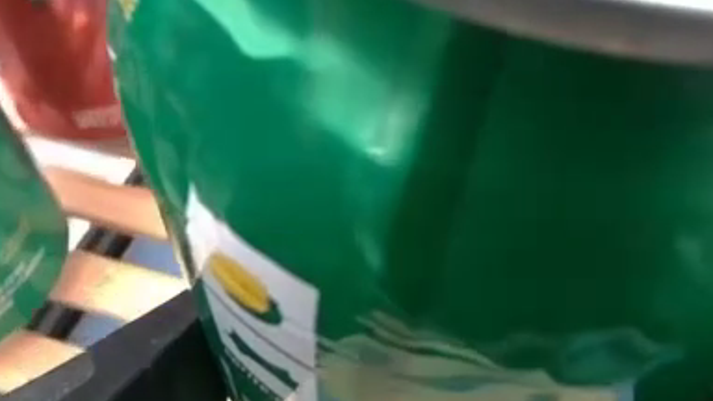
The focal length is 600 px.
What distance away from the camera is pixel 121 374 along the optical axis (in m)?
0.070

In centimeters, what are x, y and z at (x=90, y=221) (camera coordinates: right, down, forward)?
(-8.1, 0.7, 18.4)

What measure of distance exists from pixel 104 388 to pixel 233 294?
1.8 centimetres

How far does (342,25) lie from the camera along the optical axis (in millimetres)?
48

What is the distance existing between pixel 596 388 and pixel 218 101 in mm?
47

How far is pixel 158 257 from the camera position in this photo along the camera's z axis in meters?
0.181

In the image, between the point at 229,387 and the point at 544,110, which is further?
the point at 229,387

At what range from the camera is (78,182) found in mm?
188

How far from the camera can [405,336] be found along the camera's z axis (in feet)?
0.189

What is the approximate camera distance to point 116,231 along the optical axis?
0.183 meters

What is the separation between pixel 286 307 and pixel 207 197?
0.044ft

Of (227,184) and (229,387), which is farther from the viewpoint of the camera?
(229,387)

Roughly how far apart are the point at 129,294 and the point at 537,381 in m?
0.130

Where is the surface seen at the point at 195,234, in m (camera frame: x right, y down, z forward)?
(-0.017, 0.004, 0.063)

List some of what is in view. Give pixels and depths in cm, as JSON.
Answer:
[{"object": "green can", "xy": [509, 181], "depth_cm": 4.9}]

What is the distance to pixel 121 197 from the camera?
186 mm

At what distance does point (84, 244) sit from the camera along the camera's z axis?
0.180 metres

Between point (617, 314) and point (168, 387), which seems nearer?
point (617, 314)
